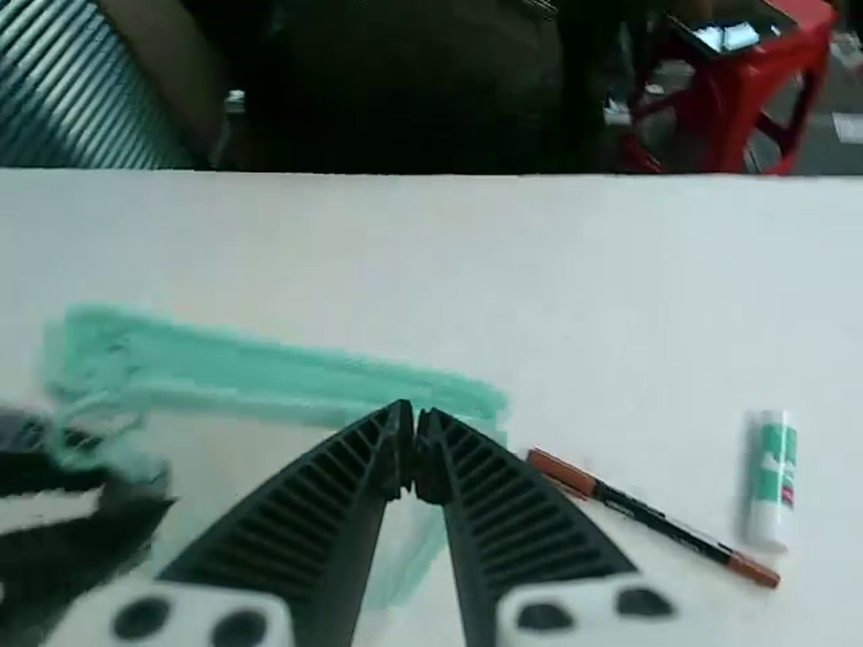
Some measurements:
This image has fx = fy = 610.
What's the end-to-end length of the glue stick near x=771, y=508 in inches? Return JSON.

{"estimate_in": 3.2}

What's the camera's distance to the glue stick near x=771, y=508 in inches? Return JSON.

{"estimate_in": 12.7}

